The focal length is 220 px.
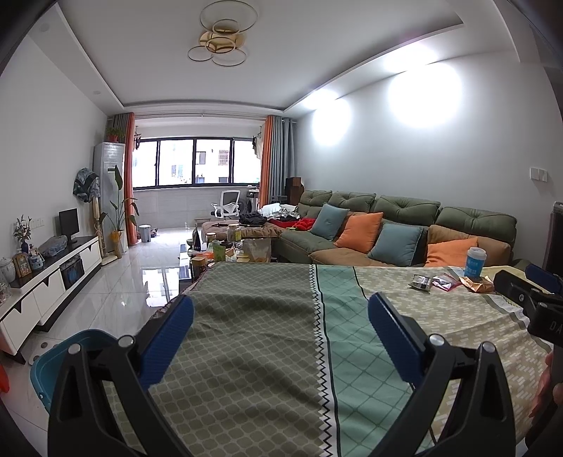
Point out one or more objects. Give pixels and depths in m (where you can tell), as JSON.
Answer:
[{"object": "cup", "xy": [475, 262]}, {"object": "white TV cabinet", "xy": [49, 274]}, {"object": "teal bin", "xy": [51, 370]}, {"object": "dark wrapper", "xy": [421, 282], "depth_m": 0.354}, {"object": "cluttered coffee table", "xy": [229, 250]}]

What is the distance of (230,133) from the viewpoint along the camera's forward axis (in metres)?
4.36

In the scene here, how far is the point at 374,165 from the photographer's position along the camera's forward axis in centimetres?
212.1

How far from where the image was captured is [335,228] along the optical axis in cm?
211.6

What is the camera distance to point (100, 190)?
84.01 inches

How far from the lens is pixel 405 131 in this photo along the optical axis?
1.70 meters

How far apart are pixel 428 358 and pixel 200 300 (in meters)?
0.29

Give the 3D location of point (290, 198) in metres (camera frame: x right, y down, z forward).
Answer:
(0.129, -0.571, 3.487)

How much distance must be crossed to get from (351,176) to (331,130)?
86.0cm

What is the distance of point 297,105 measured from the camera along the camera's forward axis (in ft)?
9.78

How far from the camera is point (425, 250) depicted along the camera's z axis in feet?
4.25

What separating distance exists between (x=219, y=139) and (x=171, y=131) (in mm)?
1135

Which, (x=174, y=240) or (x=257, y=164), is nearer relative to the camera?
(x=174, y=240)

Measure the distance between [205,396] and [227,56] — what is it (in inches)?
95.92

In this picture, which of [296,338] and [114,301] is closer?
[296,338]

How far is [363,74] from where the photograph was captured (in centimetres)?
181.9

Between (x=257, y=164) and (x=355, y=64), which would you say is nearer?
(x=355, y=64)

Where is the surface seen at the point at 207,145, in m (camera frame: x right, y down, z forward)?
(-1.683, -1.973, 4.356)
